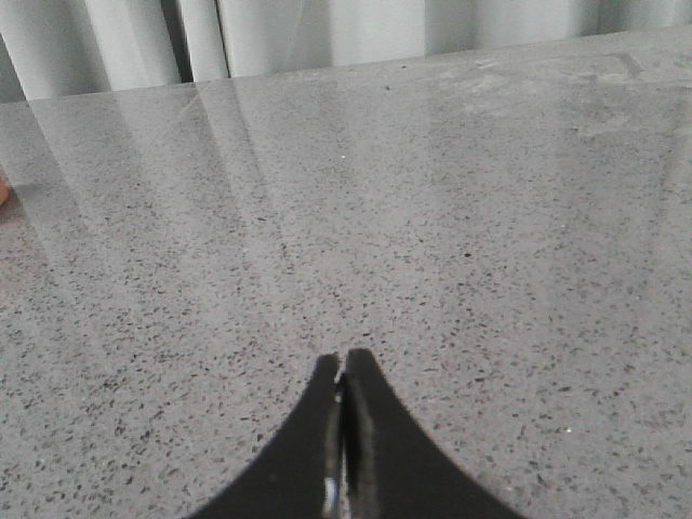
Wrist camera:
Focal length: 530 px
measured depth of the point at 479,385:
18.8 centimetres.
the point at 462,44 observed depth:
59.8 centimetres.
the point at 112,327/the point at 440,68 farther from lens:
The point at 440,68.
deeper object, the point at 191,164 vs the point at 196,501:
The point at 191,164.
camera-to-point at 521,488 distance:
15.4 centimetres.
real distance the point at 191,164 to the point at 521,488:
32.8 centimetres.
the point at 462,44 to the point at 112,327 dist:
50.1 centimetres.
